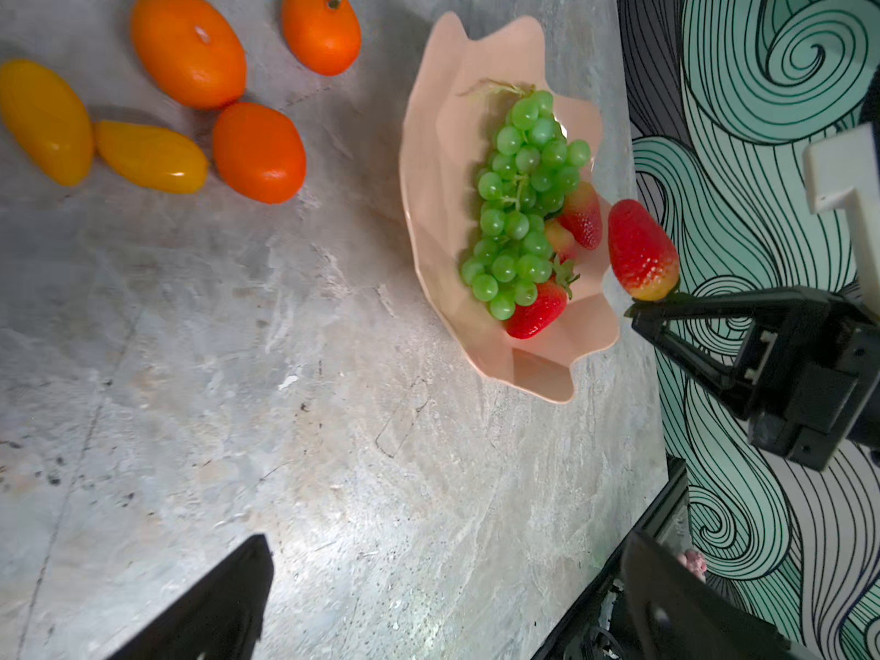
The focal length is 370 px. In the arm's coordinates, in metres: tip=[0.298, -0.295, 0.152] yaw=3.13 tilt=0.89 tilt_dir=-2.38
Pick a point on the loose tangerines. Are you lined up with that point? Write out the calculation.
Loose tangerines: pixel (189, 54)
Where the gripper would land, going straight down: (275, 458)
Gap right in the picture ≈ -0.052 m
Gap up in the picture ≈ 0.168 m
Picture right, in the arm's axes = (cos(yaw), sin(yaw)) = (cos(3.13), sin(3.13)) = (-1.000, 0.012)
Picture up, in the arm's axes = (-sin(yaw), cos(yaw)) = (-0.012, -1.000)
Move = gap right * picture right + gap up * picture up = -0.052 * (-1.000, 0.012) + 0.168 * (-0.012, -1.000) = (0.050, -0.169) m
Target = tip + move = (0.298, -0.295) + (0.050, -0.169) = (0.348, -0.464) m
Distance to move = sqrt(0.050^2 + (-0.169)^2) = 0.176 m
Lined up (within 0.02 m)? 0.176 >= 0.02, so no
